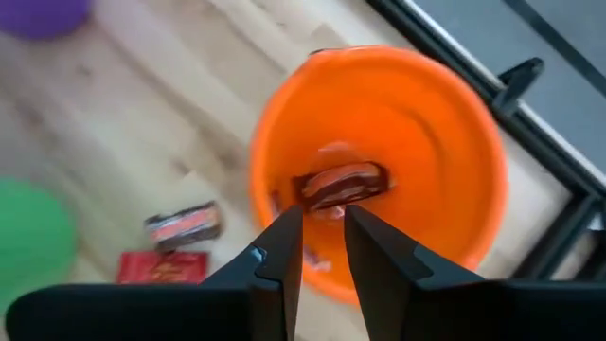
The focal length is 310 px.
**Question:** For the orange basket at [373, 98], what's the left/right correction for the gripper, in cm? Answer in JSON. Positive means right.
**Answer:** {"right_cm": 4.7}

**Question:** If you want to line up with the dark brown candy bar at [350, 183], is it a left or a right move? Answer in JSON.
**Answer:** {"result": "right"}

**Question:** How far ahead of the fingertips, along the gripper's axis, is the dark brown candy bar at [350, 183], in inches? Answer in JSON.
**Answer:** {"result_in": 7.1}

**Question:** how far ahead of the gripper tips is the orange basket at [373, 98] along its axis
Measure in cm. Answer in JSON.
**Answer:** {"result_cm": 15.8}

